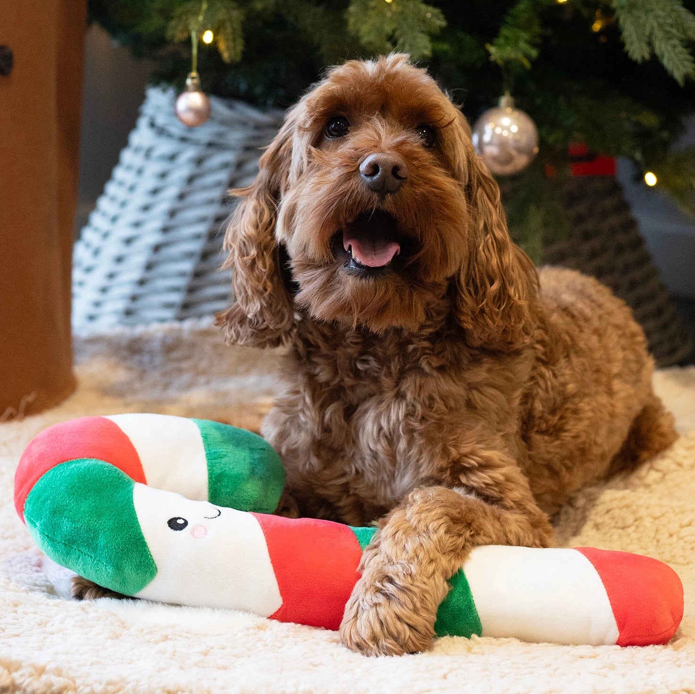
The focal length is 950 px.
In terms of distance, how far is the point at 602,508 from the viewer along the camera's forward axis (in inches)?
79.8

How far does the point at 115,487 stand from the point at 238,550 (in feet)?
0.67

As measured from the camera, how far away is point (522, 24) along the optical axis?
233 cm

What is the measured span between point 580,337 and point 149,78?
5.16ft

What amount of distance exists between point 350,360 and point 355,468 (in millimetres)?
195

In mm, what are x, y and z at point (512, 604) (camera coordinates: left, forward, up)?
(-243, 1395, -378)

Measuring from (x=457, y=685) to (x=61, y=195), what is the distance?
1.84 metres

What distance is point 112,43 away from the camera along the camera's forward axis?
165 inches

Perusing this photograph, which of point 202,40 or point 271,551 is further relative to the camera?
point 202,40

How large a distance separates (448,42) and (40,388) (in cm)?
140

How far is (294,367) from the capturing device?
180 centimetres

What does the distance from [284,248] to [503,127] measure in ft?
2.72

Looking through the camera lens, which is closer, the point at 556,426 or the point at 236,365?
the point at 556,426

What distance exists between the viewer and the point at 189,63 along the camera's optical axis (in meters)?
2.84

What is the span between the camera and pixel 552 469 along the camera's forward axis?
193cm

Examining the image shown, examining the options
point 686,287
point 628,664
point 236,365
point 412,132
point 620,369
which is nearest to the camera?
point 628,664

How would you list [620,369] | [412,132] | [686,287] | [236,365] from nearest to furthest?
[412,132]
[620,369]
[236,365]
[686,287]

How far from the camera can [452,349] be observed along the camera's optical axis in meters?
1.72

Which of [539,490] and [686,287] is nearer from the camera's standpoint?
[539,490]

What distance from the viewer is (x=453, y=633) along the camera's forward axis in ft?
4.65

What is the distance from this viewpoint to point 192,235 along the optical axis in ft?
9.79

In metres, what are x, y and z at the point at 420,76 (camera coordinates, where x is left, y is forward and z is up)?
(-0.13, 1.69, 0.48)

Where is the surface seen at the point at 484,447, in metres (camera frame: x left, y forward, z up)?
(-0.24, 1.66, -0.18)
